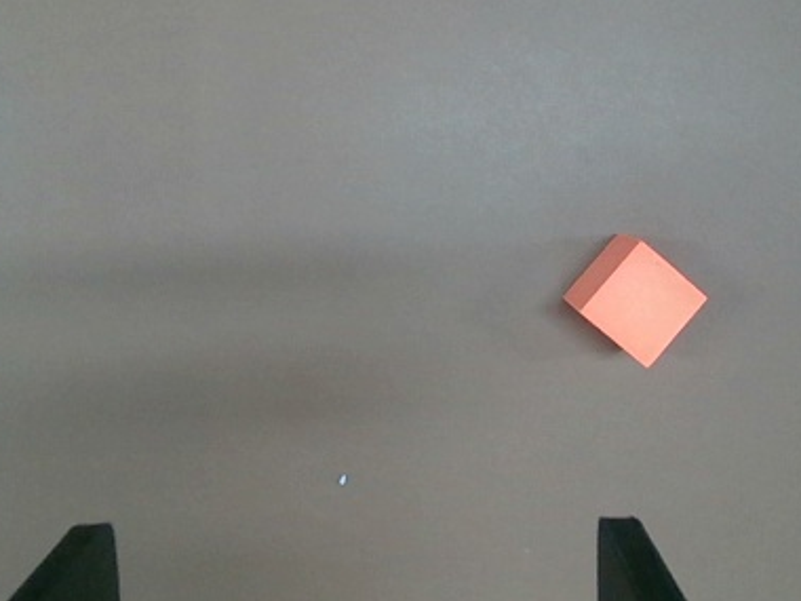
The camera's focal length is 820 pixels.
Operator: How wide is the orange cube at column 629, row 296 from the gripper's point of view, in mm? No need to be exact.
Robot: 71
